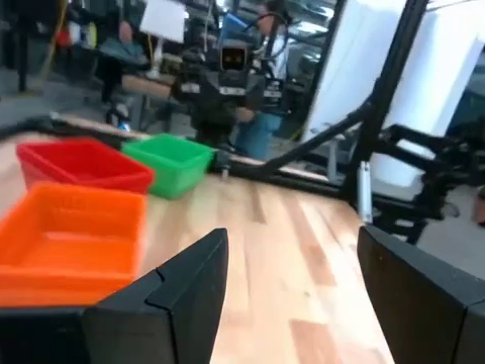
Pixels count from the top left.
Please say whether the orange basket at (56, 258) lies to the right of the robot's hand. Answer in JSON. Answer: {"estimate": false}
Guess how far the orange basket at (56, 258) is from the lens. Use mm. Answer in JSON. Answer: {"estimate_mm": 342}
